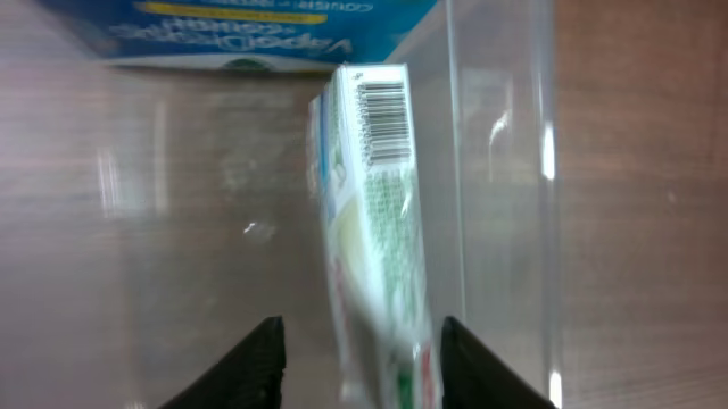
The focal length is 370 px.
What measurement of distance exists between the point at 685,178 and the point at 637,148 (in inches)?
1.71

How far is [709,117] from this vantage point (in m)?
0.233

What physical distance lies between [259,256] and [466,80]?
0.133 meters

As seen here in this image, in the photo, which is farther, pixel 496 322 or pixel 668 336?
pixel 668 336

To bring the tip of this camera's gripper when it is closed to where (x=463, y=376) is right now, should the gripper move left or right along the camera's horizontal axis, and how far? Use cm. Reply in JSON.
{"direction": "right", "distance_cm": 2.0}

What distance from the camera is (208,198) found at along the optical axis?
0.158 meters

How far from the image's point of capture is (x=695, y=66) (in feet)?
0.750

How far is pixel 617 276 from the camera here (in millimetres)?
218

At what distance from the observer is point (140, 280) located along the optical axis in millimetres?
152

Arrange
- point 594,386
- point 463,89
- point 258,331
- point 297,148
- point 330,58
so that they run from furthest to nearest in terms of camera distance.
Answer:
point 594,386
point 463,89
point 297,148
point 330,58
point 258,331

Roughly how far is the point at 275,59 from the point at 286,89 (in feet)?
0.071

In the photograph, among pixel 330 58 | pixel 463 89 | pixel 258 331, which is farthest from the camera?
pixel 463 89

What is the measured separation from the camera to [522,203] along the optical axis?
0.652 ft

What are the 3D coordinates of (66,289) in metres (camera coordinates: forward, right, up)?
(0.145, -0.119, -0.033)

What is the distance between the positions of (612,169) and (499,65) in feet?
0.306

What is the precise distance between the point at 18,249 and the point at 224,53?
4.32 inches

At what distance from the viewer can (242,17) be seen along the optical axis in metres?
0.108

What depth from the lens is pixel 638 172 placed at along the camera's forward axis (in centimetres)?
21.9

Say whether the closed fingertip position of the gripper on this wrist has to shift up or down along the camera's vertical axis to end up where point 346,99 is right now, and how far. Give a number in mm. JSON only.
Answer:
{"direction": "up", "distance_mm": 67}

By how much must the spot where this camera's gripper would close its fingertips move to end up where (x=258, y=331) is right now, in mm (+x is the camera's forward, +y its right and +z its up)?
(-12, -23, 5)

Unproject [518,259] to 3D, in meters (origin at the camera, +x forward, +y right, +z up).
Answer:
(0.199, 0.083, -0.029)

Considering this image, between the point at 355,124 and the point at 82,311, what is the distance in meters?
0.134

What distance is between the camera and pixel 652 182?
222 mm

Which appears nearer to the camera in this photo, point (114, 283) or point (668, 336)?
point (114, 283)

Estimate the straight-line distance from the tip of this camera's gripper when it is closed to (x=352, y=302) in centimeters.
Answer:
3.6

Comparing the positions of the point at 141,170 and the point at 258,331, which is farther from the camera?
the point at 141,170

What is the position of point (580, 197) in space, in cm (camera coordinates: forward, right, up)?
(20.9, 12.3, 0.5)
